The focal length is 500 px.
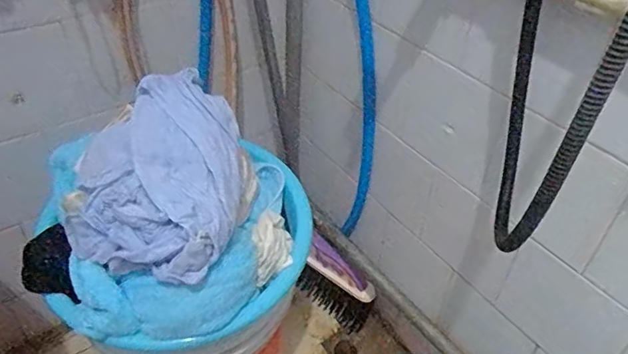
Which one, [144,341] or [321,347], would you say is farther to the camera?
[321,347]

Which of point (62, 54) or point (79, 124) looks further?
point (79, 124)

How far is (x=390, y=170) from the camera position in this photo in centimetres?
80.7

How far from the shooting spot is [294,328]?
1017 millimetres

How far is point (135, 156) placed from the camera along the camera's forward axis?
1.699 ft

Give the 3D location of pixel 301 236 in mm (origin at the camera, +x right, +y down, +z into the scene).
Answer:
(-16, 79, 665)

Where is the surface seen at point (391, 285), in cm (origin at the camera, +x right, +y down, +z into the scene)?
(13.6, 19.1, 88.7)

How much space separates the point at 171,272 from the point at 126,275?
6.3cm

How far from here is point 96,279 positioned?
531 mm

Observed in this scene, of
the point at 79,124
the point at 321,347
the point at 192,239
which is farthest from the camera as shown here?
the point at 321,347

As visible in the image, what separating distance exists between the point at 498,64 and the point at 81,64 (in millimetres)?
581

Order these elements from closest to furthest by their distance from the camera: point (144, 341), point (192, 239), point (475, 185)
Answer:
point (192, 239)
point (144, 341)
point (475, 185)

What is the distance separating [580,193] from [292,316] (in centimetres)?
65.0

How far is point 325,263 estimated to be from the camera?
3.251 feet

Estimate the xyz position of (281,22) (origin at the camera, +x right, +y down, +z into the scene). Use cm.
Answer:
(-5.4, -25.6, 83.3)

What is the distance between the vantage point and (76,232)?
0.521m

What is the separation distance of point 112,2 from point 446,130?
0.485 m

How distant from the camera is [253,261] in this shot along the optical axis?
57.3cm

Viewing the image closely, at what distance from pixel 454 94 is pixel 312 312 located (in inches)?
22.50

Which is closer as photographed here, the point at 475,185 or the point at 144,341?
the point at 144,341

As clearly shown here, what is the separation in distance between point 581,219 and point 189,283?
0.416m

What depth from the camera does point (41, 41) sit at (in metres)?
0.680

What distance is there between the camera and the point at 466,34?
582 mm
